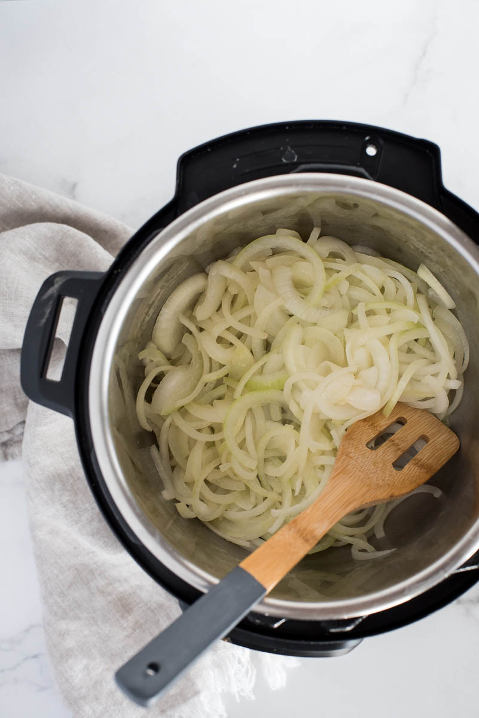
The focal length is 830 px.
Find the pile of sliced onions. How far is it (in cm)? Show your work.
Position in the image: (288, 377)
Endpoints: (162, 492), (426, 268)
Size in the image = sqrt((426 - 162)**2 + (492 - 268)**2) = 346 px
Physical size ~ 23.7 cm
Distance = focal length * physical size / size in the image = 830 * 23.7 / 346 = 56.9 cm
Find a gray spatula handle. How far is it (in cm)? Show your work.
Position in the image: (189, 638)
Endpoints: (126, 693), (255, 578)
Size in the image = sqrt((255 - 126)**2 + (693 - 578)**2) = 173 px
Physical size ~ 8.7 cm
Distance = focal length * physical size / size in the image = 830 * 8.7 / 173 = 41.7 cm
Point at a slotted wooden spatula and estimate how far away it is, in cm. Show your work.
Position in the image: (296, 541)
Endpoints: (124, 690), (434, 417)
Size in the image = sqrt((434 - 124)**2 + (690 - 417)**2) = 413 px
Physical size ~ 24.3 cm
Distance = focal length * physical size / size in the image = 830 * 24.3 / 413 = 48.8 cm
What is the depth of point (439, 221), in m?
0.497
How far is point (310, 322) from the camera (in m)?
0.574
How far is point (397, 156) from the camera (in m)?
0.500
